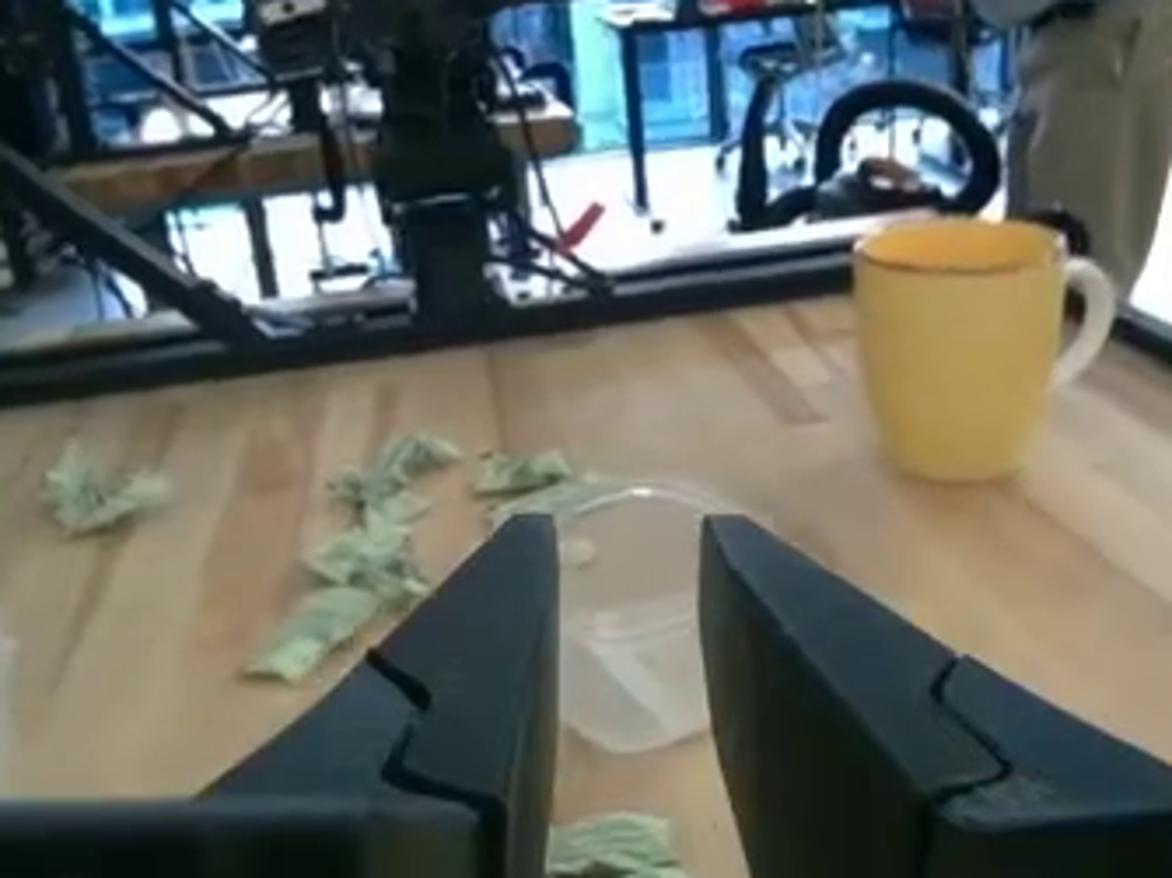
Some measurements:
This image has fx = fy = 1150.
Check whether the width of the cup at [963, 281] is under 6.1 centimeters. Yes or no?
No.

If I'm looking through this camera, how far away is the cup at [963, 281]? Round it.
Approx. 18 inches.

